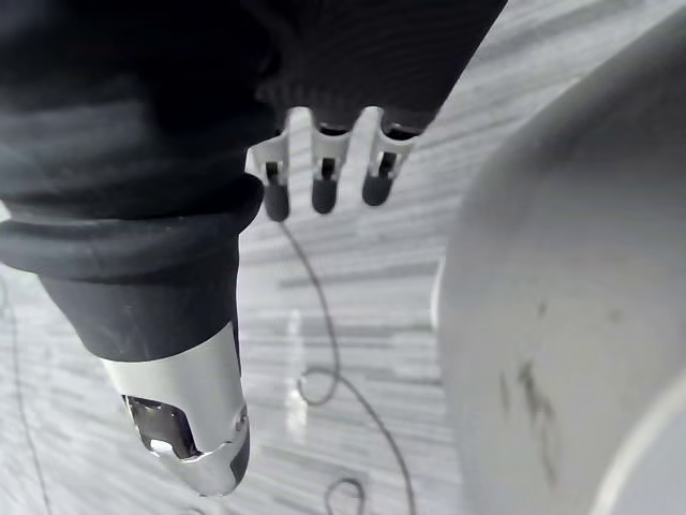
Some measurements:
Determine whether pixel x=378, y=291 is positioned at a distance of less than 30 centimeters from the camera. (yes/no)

No.

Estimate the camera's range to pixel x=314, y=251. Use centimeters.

78 centimeters.

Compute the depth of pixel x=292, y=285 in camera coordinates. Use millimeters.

809 millimeters.

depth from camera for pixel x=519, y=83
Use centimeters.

56 centimeters.

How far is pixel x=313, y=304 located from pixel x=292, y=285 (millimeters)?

79 millimeters.

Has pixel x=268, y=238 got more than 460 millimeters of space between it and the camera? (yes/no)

Yes.

